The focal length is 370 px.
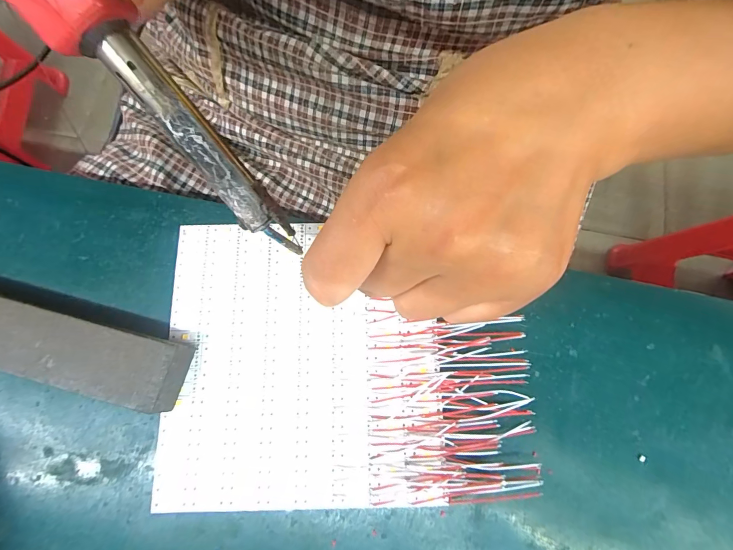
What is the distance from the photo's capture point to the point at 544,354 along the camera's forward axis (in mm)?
193

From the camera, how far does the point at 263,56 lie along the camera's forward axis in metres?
0.227

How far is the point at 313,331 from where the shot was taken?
193mm

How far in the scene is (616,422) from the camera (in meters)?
0.186

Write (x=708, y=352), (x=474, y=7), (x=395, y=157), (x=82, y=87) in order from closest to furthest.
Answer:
(x=395, y=157) < (x=474, y=7) < (x=708, y=352) < (x=82, y=87)

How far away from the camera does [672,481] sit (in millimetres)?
179

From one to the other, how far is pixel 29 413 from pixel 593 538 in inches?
11.03

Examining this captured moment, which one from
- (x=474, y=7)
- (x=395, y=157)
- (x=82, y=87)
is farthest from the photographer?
(x=82, y=87)

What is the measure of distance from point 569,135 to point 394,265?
0.070 m

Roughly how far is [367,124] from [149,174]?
16.2 cm

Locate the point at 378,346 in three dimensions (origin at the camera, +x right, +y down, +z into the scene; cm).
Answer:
(0.6, 3.7, 19.1)

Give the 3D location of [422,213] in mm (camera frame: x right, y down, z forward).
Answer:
(16, -18, 107)

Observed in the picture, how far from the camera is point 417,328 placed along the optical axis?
192 millimetres

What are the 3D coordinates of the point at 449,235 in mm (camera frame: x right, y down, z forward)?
(24, -12, 107)

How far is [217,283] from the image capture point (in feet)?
0.649

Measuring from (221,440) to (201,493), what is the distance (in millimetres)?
24

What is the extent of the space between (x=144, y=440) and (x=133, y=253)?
9.8cm

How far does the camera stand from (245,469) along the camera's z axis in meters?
0.177

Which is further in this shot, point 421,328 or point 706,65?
point 421,328

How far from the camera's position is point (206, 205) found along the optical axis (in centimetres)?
21.0

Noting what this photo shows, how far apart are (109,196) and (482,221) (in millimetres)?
211

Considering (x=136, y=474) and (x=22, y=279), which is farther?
(x=22, y=279)

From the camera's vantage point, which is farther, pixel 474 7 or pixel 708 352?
pixel 708 352
